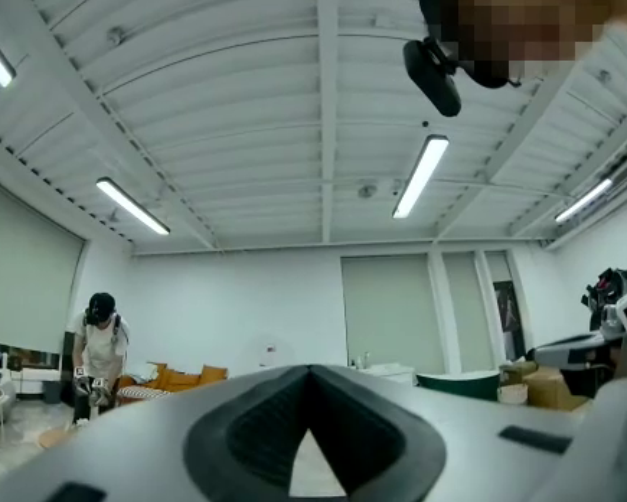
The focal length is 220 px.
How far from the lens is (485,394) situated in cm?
192.9

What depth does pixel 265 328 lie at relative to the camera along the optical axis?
295.9 centimetres

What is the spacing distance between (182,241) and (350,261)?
112.93 inches

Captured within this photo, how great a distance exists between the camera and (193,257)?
3413 millimetres

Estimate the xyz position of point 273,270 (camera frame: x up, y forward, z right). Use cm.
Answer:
(-30.0, 331.3, -62.4)

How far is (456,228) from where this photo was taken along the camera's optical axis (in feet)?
10.960

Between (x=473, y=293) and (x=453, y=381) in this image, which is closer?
(x=453, y=381)

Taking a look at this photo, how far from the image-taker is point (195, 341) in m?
2.863

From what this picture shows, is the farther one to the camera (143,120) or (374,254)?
(374,254)

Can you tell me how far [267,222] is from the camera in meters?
3.039

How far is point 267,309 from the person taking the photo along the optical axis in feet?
10.076

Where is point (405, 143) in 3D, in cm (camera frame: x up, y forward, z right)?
(100.7, 185.1, 86.2)

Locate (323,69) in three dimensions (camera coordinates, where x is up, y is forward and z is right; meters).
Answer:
(1.131, 1.143, 0.071)

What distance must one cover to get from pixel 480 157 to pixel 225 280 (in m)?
3.751

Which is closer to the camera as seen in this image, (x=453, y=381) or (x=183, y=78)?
(x=183, y=78)

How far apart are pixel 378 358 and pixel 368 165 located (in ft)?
8.391

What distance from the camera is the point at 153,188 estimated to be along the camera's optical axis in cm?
194.2

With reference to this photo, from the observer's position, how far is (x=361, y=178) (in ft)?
7.443

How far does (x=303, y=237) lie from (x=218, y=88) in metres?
2.309

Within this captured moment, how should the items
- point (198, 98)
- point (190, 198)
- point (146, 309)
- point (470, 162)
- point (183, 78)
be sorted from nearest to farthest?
point (183, 78)
point (198, 98)
point (470, 162)
point (190, 198)
point (146, 309)

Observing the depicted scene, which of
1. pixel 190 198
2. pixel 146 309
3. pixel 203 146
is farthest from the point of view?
pixel 146 309

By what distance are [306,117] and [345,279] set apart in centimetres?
236.6

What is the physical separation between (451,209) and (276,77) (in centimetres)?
277.0
